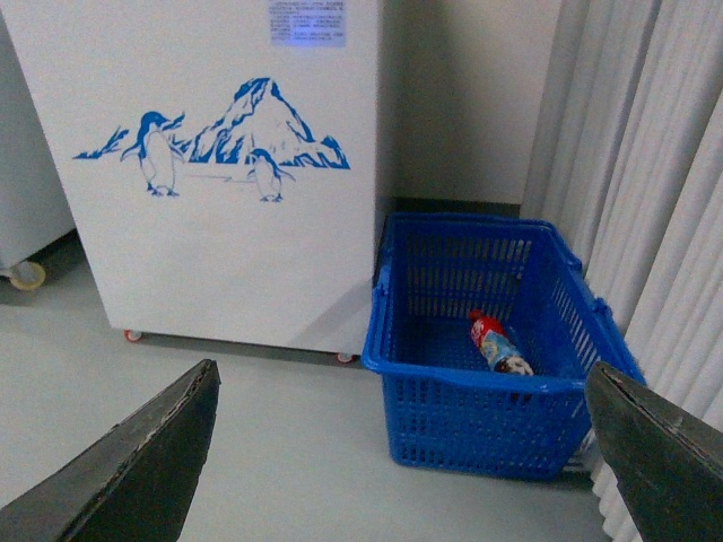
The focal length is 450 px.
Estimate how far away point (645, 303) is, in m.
0.539
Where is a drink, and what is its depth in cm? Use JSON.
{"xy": [498, 346], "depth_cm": 81.9}
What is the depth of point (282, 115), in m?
0.622
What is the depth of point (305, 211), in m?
0.697
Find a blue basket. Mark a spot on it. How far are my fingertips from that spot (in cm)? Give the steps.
Where the fingertips would meet: at (397, 377), depth ≈ 10.0 cm
Blue basket: at (473, 425), depth ≈ 62.0 cm
Forward = object depth - fingertip depth = 62.0 - 10.0 = 52.0 cm
Right of the fingertips ≈ 14.7 cm
Down from the fingertips ≈ 18.3 cm
Distance = √(forward² + right² + down²) = √(52.0² + 14.7² + 18.3²) = 57.1 cm
